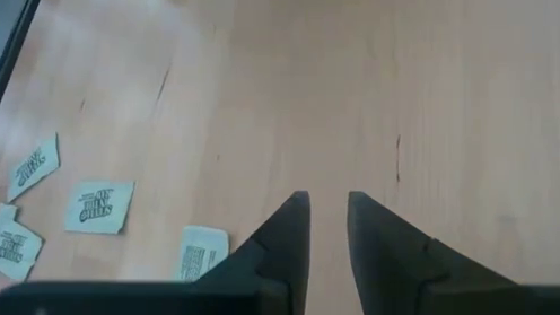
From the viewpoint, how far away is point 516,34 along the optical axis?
0.523ft

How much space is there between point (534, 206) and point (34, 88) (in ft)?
1.323

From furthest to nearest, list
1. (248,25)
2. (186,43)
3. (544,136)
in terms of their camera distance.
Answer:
(186,43) > (248,25) > (544,136)

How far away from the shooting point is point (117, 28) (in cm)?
31.5

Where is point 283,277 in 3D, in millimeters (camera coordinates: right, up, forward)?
(1, -20, 63)

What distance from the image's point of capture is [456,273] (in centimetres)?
6.2

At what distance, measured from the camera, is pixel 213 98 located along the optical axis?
234 millimetres

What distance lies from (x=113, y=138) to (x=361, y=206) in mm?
226

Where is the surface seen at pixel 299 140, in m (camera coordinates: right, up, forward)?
(0.011, 0.009, 0.195)

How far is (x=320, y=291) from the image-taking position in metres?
0.165

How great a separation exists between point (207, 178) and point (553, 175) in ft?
0.550

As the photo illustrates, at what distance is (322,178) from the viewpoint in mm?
182

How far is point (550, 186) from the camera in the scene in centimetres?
13.6

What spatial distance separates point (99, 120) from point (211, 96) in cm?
10.7

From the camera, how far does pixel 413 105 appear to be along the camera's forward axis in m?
0.172

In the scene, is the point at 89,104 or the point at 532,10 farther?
the point at 89,104

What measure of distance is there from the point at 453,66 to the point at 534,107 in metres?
0.039

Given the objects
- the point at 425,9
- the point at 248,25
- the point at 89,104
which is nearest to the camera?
the point at 425,9

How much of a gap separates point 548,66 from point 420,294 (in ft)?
0.457

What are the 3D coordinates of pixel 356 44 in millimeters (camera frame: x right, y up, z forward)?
(41, 61, 197)

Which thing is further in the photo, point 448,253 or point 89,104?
point 89,104

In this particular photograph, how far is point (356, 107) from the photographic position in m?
0.186

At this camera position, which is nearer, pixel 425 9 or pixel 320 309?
pixel 320 309
